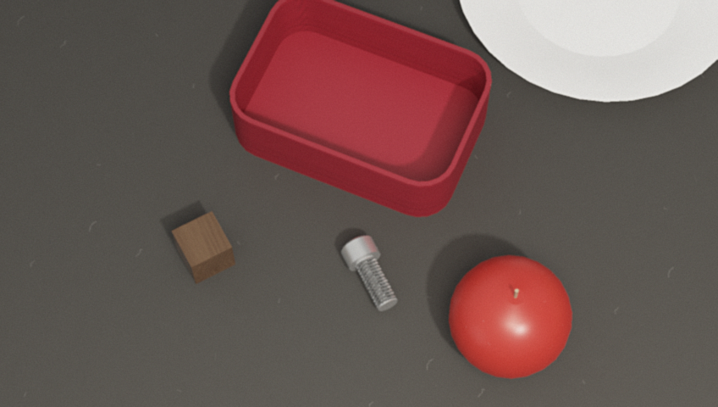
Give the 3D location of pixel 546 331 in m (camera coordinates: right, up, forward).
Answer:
(0.125, -0.085, 0.997)

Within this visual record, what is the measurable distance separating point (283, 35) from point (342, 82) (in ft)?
0.20

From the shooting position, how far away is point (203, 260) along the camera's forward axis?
1.06 meters

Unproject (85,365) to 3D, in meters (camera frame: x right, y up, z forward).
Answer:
(-0.193, -0.114, 1.059)

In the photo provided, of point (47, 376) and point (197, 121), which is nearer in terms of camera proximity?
point (47, 376)

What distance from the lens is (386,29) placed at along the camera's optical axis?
111.9cm

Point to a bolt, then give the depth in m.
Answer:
(369, 270), 1.068 m

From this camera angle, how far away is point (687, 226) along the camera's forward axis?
1.10 m

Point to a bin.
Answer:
(361,103)

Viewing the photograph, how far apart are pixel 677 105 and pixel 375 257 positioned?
0.27 meters

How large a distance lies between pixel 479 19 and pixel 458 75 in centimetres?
5.3

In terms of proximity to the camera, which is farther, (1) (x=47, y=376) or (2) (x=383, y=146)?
(2) (x=383, y=146)

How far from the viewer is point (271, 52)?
3.772ft

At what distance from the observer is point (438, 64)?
3.716 feet

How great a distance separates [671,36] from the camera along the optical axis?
3.812 ft

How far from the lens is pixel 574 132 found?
1.14 meters

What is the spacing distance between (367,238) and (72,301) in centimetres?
21.7

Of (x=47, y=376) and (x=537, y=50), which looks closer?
(x=47, y=376)

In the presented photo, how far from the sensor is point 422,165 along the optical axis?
1120 millimetres
